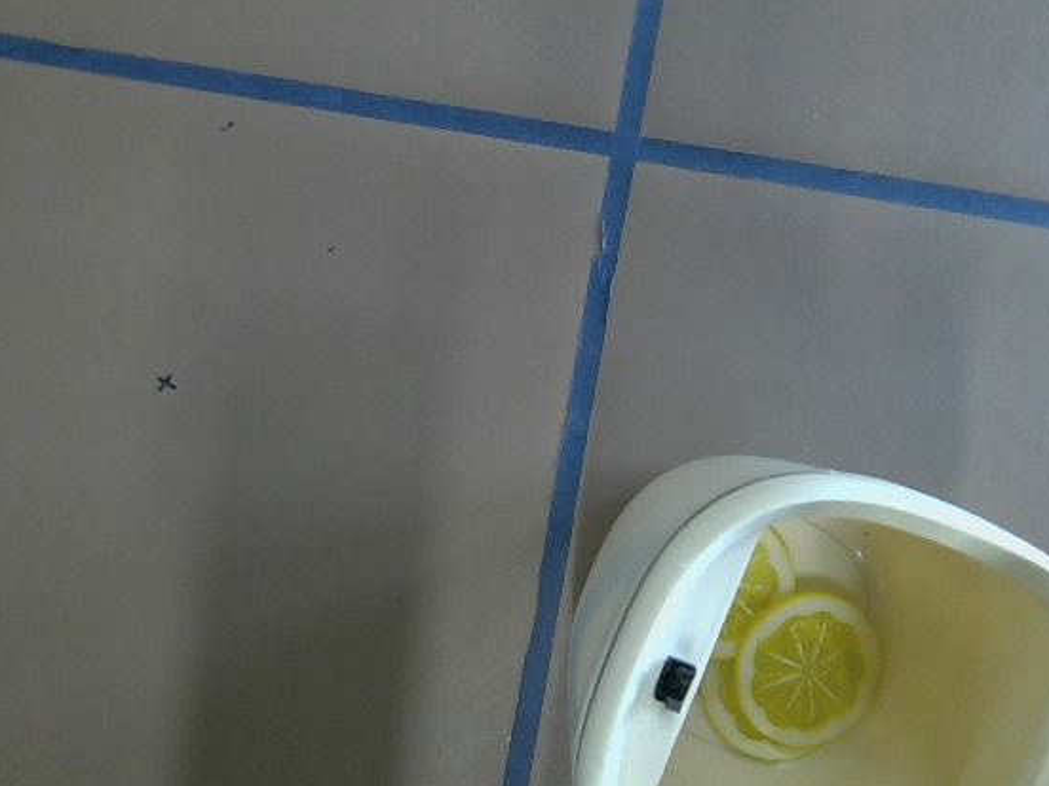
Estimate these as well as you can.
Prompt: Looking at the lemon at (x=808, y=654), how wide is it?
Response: 2.2 inches

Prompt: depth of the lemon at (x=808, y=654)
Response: 13.6 inches

